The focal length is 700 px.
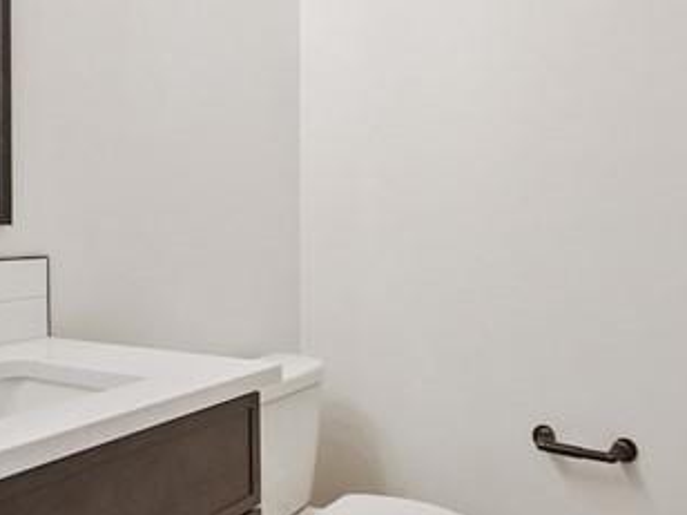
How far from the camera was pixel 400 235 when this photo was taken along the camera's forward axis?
5.95 feet

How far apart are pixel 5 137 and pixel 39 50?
0.18 meters

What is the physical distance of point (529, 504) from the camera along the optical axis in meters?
1.66

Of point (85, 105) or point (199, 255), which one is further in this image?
point (199, 255)

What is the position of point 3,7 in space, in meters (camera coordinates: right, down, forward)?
(-0.58, -0.43, 1.26)

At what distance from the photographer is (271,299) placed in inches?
74.4

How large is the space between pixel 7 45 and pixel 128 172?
326 millimetres

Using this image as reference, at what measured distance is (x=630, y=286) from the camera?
4.92 feet

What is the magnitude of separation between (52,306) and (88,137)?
333 millimetres

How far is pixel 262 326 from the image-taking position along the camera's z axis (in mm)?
1856

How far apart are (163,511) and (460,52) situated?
1.26 meters

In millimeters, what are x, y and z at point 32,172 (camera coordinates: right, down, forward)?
(-554, -156, 1330)

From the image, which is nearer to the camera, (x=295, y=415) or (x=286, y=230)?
(x=295, y=415)

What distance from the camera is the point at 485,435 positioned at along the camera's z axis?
1.71 metres

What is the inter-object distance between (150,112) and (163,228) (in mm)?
250

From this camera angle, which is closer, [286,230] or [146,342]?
[146,342]

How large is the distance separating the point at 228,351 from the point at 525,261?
0.75 meters

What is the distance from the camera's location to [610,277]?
152cm

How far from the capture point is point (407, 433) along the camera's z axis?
1836mm

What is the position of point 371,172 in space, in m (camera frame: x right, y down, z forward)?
(0.08, -0.23, 1.86)

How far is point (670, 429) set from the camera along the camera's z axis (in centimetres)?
147
